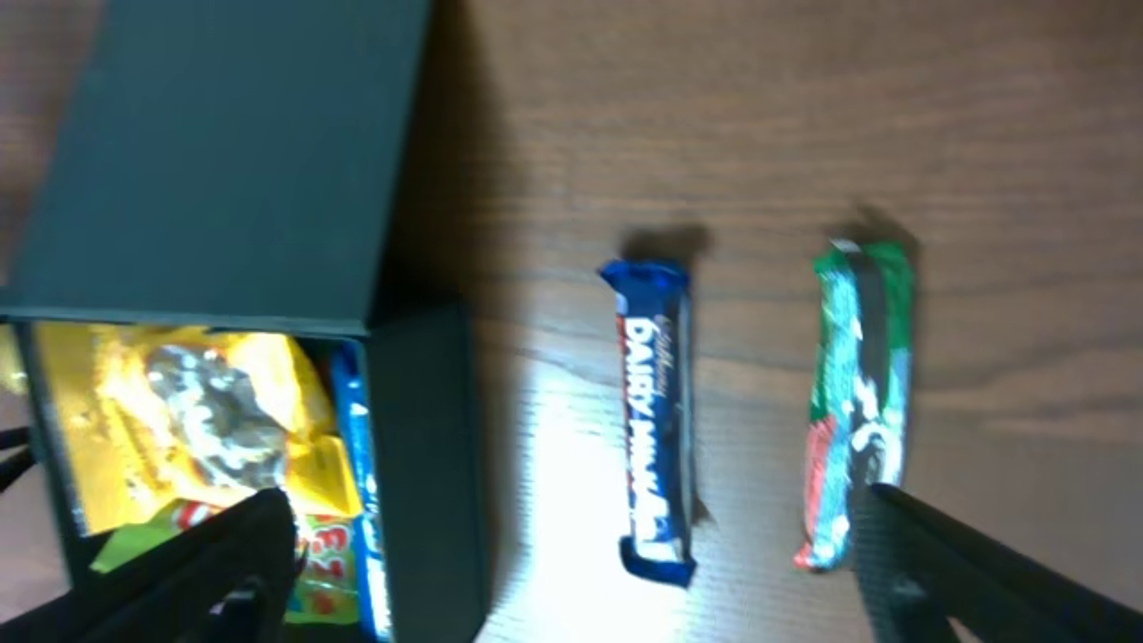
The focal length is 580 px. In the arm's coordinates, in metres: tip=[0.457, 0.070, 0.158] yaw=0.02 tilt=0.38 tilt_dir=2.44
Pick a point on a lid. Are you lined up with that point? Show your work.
Lid: at (208, 224)
Where the gripper would land: (672, 343)
Gap right in the picture: about -0.190 m
Gap up in the picture: about 0.046 m
Picture right, in the arm's axes = (cos(yaw), sin(yaw)) = (cos(0.02), sin(0.02)) = (1.000, 0.020)
Picture up, in the arm's axes = (-sin(yaw), cos(yaw)) = (-0.020, 1.000)
Move = gap right * picture right + gap up * picture up = -0.190 * (1.000, 0.020) + 0.046 * (-0.020, 1.000) = (-0.191, 0.042) m
New position = tip + move = (0.457, 0.070) + (-0.191, 0.042) = (0.266, 0.112) m
Length of the move = sqrt((-0.191)^2 + 0.042^2) = 0.196 m
Lined up (within 0.02 m)? 0.196 >= 0.02, so no
